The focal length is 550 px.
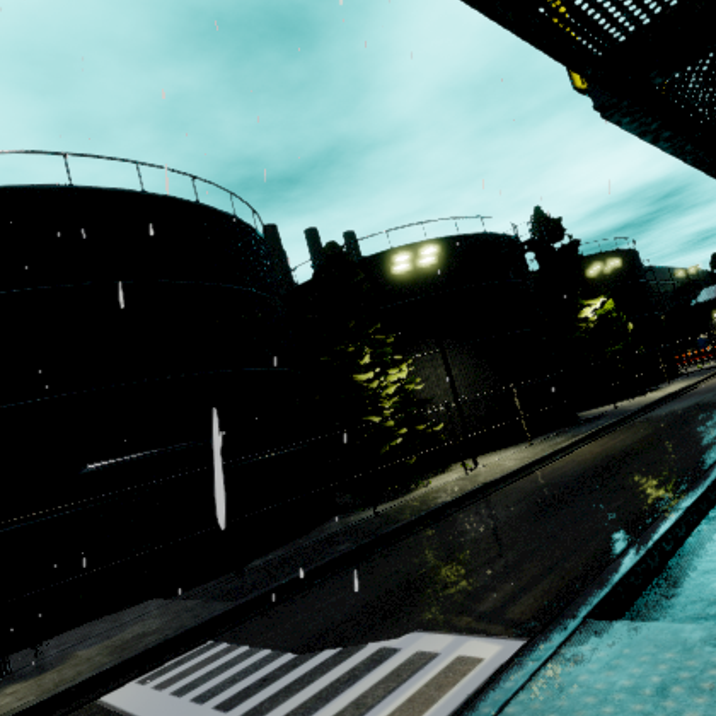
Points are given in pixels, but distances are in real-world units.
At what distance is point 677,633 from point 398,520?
13079 millimetres

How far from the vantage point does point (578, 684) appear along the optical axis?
15.2 feet

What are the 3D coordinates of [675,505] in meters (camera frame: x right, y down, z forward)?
(5.44, 2.53, 8.80)

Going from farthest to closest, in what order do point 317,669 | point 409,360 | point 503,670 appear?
point 409,360 > point 317,669 > point 503,670

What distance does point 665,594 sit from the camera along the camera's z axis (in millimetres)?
6807

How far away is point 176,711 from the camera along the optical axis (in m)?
7.56

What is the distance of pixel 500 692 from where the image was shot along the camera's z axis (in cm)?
485

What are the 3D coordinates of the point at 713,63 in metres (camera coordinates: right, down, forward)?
(3.30, -2.70, 4.80)

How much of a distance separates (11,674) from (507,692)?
11.0 m

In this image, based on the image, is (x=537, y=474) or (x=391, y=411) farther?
(x=391, y=411)

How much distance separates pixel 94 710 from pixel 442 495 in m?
13.2

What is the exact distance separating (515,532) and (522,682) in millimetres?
6769

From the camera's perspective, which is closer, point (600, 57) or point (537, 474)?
point (600, 57)

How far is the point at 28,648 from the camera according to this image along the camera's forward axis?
43.7 ft

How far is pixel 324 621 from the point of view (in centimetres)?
943

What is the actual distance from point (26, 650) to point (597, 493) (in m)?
13.8

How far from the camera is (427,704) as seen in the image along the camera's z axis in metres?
5.63

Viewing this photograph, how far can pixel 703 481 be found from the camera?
9.75m

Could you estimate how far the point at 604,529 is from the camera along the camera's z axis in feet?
31.8

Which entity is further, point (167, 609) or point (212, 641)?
point (167, 609)

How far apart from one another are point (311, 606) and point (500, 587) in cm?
402

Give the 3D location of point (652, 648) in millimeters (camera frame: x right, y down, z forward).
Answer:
(2746, 2708, 4797)

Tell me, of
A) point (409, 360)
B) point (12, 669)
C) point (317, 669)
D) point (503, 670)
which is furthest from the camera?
point (409, 360)
